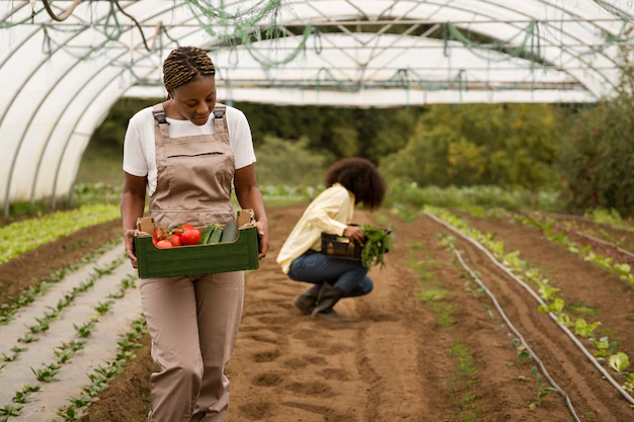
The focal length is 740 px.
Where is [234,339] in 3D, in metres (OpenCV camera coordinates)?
(-0.33, 0.51, 2.96)

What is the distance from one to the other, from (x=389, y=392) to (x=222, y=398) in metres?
1.70

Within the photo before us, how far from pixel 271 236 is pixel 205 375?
26.3 ft

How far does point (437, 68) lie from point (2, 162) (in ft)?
28.9

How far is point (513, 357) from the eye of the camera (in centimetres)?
503

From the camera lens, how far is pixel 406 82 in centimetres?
1592

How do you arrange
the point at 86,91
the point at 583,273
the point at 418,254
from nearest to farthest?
the point at 583,273 < the point at 418,254 < the point at 86,91

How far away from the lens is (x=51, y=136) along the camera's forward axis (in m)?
13.2

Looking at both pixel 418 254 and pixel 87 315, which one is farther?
pixel 418 254

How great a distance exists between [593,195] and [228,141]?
14.0 meters

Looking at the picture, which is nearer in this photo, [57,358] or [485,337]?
[57,358]

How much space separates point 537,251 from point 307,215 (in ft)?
18.0

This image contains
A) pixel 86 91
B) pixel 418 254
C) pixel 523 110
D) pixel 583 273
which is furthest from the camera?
pixel 523 110

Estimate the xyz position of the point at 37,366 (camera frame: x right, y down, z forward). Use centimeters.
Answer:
(-164, 92, 438)

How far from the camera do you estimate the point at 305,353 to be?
5109 mm

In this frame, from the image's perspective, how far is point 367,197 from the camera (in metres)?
5.66

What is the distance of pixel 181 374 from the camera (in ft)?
8.65

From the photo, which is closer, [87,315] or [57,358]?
[57,358]

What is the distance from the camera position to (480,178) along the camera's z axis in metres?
24.6

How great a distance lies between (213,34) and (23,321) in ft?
8.37

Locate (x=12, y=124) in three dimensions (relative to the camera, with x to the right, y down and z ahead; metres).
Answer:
(-4.66, -1.32, 11.38)

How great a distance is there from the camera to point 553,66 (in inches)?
556

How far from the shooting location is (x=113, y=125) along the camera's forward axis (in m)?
31.8
